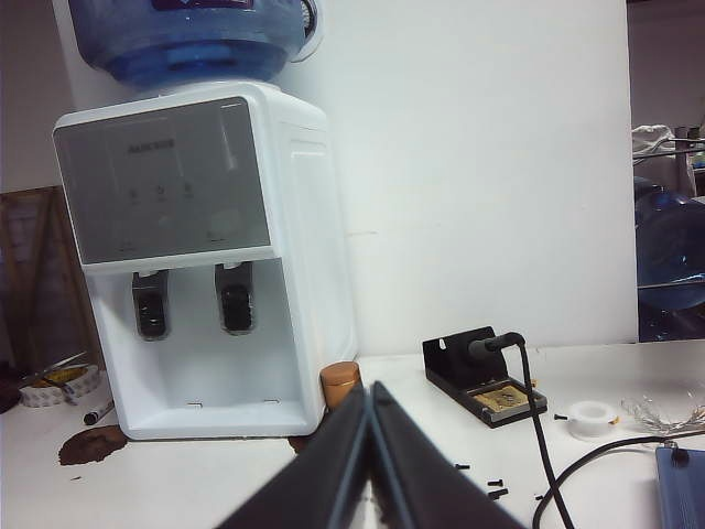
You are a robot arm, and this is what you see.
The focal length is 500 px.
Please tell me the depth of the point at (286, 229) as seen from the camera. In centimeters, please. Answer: 52 centimeters.
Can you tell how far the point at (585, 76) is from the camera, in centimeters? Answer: 67 centimeters.
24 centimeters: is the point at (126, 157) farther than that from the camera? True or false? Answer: True.
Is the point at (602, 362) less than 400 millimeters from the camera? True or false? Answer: False.
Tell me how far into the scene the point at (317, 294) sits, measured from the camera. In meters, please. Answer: 0.60 meters.
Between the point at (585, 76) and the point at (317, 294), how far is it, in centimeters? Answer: 46 centimeters.
